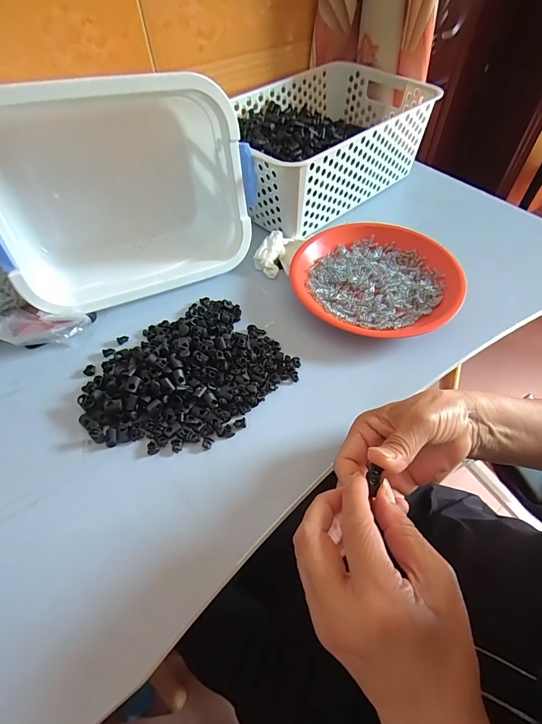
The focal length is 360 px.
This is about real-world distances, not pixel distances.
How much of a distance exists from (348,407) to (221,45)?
0.490 m

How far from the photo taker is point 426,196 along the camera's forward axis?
54.8 cm

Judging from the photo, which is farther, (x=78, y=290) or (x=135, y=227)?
(x=135, y=227)

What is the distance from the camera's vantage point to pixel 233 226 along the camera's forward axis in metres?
0.446

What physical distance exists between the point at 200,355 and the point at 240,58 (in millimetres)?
433

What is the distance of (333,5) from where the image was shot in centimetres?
50.9

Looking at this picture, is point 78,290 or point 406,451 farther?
point 78,290

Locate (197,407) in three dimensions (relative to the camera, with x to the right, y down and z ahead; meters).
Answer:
(-0.067, 0.042, 0.335)

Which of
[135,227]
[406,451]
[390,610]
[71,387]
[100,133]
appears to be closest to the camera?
[390,610]

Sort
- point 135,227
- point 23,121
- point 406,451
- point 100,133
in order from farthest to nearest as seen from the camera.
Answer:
point 135,227
point 100,133
point 23,121
point 406,451

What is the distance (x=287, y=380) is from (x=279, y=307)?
108mm

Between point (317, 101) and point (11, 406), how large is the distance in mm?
611

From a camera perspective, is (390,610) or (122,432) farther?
(122,432)

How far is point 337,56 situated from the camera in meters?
0.566

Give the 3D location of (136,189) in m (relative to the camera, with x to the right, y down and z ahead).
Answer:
(-0.171, -0.219, 0.476)

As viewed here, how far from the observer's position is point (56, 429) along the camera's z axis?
1.065 feet

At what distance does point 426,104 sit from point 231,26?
0.271 meters

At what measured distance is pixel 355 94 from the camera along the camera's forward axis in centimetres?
58.3

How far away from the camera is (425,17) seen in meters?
0.538

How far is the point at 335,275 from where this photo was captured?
1.438 feet

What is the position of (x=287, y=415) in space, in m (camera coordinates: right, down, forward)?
(0.016, 0.051, 0.339)

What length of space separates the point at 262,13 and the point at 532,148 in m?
1.228

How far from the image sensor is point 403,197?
0.546 metres
